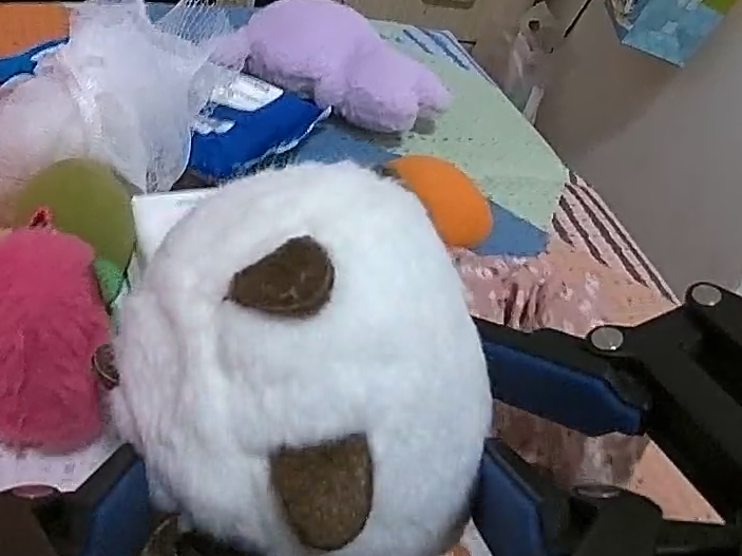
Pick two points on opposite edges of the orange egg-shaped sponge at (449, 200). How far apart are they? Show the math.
True size ≈ 4.1 cm
Edges: (412, 155), (482, 241)
Size in the image = √((482 − 412)² + (241 − 155)²) = 111 px
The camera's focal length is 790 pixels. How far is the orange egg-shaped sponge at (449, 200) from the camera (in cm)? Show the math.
Depth = focal length × true size / size in the image = 790 × 4.1 / 111 = 29.2 cm
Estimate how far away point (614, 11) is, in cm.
88.3
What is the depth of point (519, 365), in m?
0.162
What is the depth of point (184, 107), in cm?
27.0
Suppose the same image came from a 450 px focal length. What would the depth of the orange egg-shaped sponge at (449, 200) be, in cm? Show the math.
Depth = focal length × true size / size in the image = 450 × 4.1 / 111 = 16.6 cm
